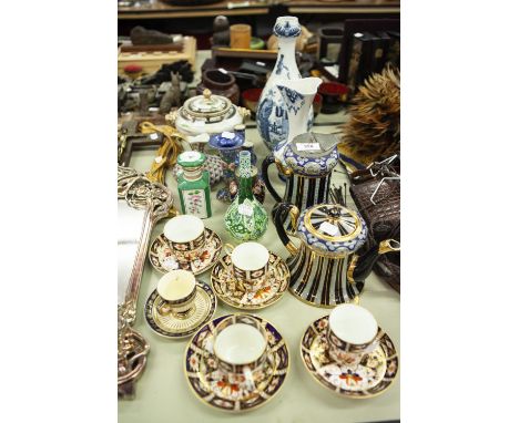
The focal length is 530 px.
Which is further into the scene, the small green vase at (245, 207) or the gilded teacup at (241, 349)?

The small green vase is farther.

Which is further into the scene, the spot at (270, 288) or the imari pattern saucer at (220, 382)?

The spot at (270, 288) is farther.

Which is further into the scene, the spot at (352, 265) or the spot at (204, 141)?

The spot at (204, 141) is farther.

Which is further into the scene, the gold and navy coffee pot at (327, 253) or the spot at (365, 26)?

The spot at (365, 26) is farther.

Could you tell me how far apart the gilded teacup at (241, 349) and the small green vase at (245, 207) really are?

I'd say 27.6 cm.

